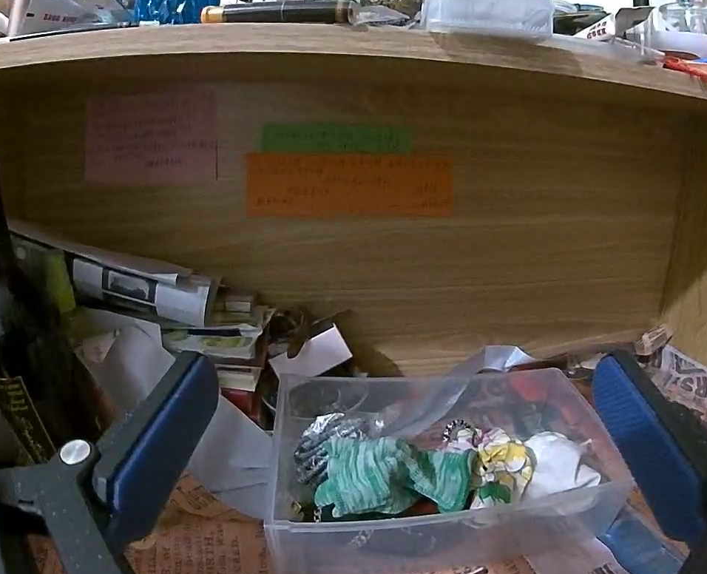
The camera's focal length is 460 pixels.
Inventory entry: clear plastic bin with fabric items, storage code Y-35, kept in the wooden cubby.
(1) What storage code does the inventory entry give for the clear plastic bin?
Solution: The entry gives the storage code as Y-35.
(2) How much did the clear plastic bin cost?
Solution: The photo can't tell us what the bin cost.
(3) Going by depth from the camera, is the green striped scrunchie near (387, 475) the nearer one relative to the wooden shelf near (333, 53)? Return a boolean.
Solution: False
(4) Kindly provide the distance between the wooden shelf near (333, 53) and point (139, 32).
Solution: ~10.0 cm
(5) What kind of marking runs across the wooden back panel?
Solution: It has a wood grain pattern of fine, mostly horizontal streaks.
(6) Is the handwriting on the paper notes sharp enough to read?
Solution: No, the writing is too faint and blurry to make out.
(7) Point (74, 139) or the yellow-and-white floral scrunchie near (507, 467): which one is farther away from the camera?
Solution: Point (74, 139), by depth.
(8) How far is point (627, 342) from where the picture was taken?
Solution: It's about 53.9 cm away.
